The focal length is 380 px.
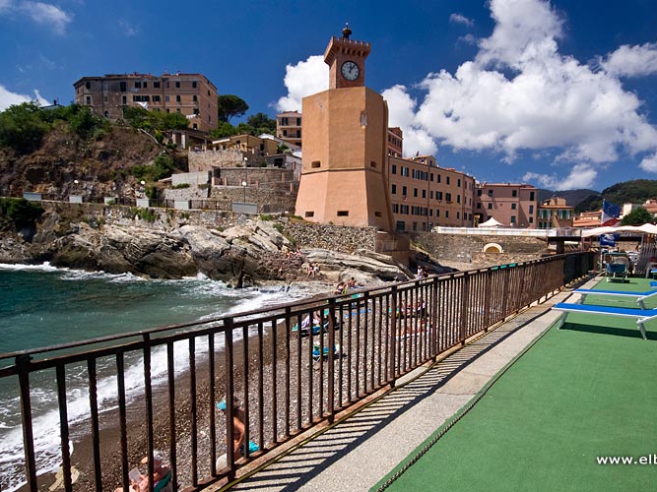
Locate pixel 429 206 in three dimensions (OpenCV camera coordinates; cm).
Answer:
(1346, -525, 4944)

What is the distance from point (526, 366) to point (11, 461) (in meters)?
8.65

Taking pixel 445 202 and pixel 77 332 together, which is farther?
pixel 445 202

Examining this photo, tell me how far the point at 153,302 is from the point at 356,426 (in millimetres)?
21999

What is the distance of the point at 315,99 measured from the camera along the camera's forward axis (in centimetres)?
3232

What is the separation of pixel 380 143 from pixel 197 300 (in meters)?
19.8

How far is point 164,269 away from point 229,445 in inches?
1306

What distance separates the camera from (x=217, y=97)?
79.3 meters

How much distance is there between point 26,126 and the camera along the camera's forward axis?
54578 millimetres

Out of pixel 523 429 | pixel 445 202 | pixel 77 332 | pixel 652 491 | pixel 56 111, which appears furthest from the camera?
pixel 56 111

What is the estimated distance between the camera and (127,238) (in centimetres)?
3576

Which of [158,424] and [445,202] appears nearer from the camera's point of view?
[158,424]

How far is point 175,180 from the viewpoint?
1843 inches

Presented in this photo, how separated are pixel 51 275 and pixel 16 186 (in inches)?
946

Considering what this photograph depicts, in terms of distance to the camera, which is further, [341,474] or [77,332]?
[77,332]

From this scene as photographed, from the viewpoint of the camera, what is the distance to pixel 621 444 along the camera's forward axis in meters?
2.80

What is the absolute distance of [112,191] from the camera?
5231cm

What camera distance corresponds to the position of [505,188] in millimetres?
57063

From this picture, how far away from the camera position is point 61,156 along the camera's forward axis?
54.1 metres

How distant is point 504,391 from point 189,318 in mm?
17011

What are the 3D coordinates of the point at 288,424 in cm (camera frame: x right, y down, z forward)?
(-31, 141, 306)

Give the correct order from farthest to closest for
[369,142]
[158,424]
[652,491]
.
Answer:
[369,142] > [158,424] > [652,491]

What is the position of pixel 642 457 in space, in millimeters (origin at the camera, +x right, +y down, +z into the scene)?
(2323, 1562, 2634)
